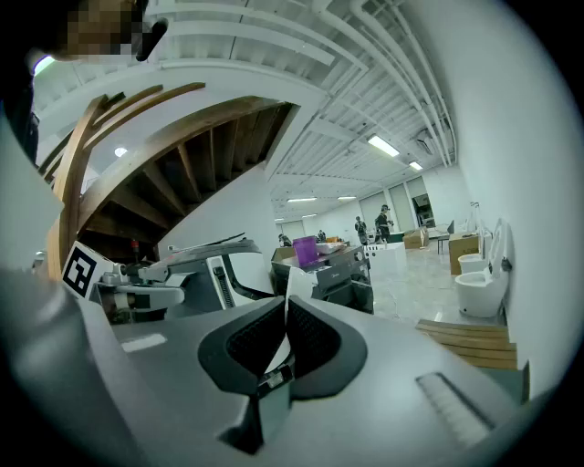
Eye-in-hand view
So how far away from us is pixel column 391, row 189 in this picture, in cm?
470.1 centimetres
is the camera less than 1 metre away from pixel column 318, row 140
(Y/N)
N
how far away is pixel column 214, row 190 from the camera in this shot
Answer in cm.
179.0 centimetres
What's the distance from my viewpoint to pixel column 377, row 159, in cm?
300.5 centimetres
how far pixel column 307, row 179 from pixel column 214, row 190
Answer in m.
2.539 metres
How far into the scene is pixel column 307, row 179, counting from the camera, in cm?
362.3 centimetres
